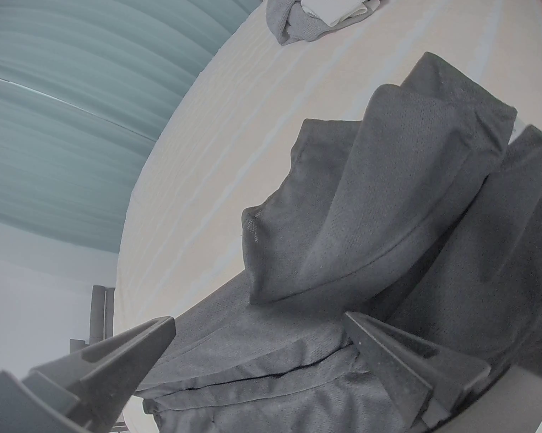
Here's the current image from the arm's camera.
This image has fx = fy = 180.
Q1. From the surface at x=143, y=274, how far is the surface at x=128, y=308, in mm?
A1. 215 millimeters

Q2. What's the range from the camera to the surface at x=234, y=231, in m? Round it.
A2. 0.21 meters

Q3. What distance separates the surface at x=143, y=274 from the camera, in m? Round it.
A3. 0.43 meters

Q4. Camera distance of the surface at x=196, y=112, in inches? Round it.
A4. 21 inches

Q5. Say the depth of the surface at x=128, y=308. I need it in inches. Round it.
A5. 19 inches

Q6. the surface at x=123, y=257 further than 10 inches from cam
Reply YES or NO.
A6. YES

